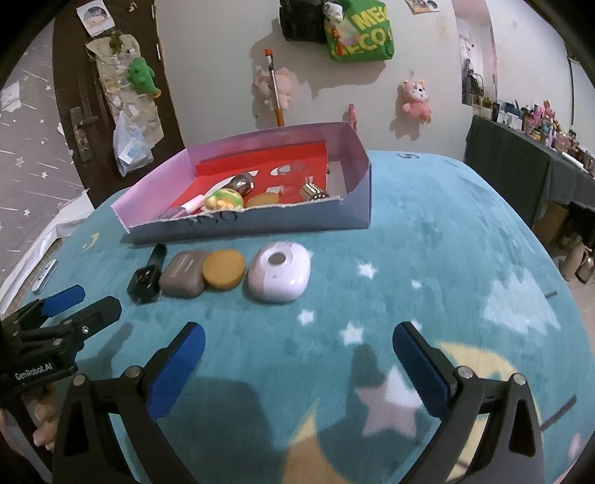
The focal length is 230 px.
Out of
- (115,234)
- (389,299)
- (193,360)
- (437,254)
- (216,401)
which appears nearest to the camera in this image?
(193,360)

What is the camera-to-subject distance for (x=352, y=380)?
117 millimetres

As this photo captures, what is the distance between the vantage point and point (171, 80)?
0.923 m

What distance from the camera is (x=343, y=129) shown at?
13.23 inches

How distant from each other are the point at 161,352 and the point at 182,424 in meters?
0.074

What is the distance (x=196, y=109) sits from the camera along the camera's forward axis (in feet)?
3.537

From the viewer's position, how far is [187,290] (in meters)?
0.174

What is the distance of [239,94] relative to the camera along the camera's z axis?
1.019 m

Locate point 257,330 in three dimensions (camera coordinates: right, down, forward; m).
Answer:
(-0.028, 0.050, 0.153)

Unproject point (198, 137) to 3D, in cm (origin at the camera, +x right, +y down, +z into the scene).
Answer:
(-64.1, -77.3, 121.1)

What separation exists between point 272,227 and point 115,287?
0.205m

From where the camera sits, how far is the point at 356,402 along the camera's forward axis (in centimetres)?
10.7

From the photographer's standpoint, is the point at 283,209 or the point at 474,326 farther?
the point at 283,209

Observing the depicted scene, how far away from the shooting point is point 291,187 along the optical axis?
0.303 m

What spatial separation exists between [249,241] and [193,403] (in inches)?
6.29

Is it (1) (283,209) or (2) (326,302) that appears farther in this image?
(1) (283,209)

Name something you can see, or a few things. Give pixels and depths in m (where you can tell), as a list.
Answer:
- black bottle [147,277]: 0.181 m
- shallow purple box [356,220]: 0.210 m
- brown case [185,277]: 0.177 m
- orange disc [224,269]: 0.180 m
- white remote [44,275]
- pale pink case [279,271]: 0.160 m

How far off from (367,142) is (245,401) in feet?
4.413
